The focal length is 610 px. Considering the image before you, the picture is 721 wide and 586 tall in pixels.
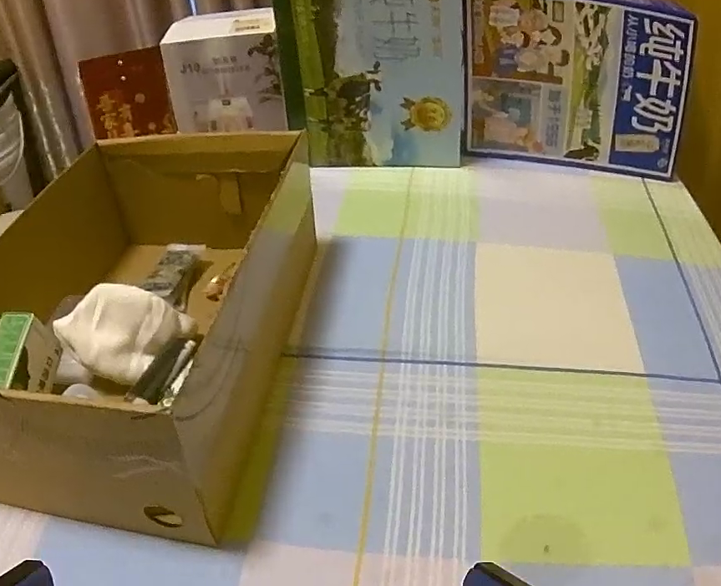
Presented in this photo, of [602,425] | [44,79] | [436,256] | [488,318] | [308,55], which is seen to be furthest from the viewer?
[44,79]

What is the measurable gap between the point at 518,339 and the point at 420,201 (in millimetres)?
235

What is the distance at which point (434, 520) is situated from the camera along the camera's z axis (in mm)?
381

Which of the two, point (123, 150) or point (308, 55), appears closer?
point (123, 150)

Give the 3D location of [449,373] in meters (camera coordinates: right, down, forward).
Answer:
(0.070, 0.061, 0.490)

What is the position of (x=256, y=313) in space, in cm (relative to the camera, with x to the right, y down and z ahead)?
(-7.0, 1.4, 41.9)

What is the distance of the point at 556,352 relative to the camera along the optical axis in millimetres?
506

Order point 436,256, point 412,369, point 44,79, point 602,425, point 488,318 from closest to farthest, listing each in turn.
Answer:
point 602,425
point 412,369
point 488,318
point 436,256
point 44,79

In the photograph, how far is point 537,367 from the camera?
49.3 cm

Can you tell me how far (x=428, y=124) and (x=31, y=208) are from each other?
45.0cm

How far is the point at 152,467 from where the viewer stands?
12.43 inches

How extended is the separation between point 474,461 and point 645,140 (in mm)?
521

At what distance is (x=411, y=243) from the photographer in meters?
0.631

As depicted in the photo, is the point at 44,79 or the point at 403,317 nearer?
the point at 403,317

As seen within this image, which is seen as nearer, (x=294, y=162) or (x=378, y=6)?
(x=294, y=162)

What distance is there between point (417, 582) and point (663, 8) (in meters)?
0.669

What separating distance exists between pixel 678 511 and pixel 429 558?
18.5cm

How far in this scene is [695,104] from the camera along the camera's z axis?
0.776 meters

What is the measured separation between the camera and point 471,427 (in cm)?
44.4

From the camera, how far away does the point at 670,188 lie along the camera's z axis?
73.6cm

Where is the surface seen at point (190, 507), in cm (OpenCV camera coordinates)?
(-9.6, 12.1, 33.2)

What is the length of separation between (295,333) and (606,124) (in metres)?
0.482

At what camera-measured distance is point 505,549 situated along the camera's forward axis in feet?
1.190
